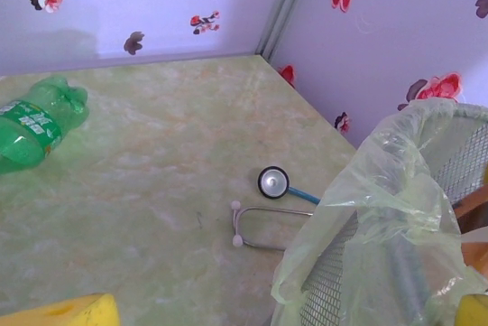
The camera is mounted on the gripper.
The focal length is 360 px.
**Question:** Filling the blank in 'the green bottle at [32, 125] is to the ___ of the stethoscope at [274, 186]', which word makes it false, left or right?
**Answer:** right

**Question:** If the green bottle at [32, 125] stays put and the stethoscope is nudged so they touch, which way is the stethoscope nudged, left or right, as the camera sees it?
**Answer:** left

